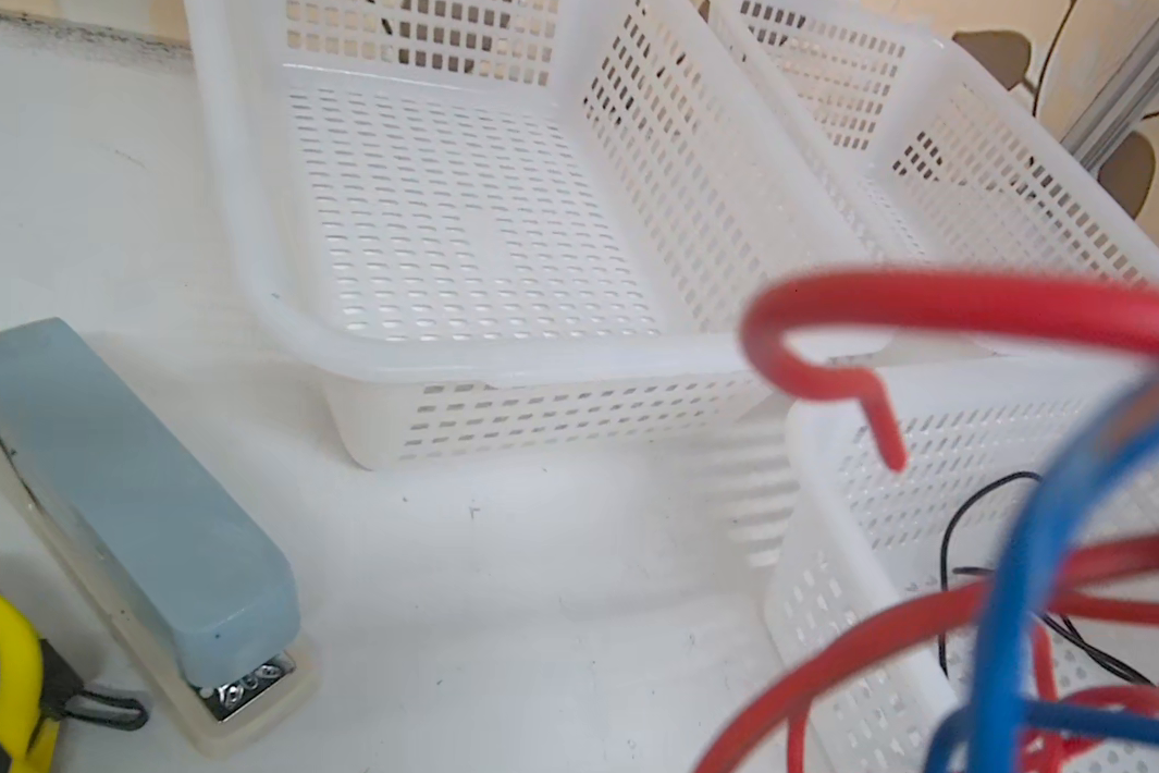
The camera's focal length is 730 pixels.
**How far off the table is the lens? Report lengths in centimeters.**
26.4 cm.

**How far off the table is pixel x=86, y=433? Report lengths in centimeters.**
5.6 cm.

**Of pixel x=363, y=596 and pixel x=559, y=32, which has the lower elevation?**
Pixel x=363, y=596.

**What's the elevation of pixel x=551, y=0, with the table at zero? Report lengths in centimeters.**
6.5 cm.

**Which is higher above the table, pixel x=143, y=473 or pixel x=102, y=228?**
Pixel x=143, y=473.

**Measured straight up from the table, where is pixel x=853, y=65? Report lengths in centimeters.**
7.1 cm.

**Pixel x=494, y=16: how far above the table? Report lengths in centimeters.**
5.1 cm.

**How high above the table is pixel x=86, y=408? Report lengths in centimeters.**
5.6 cm.

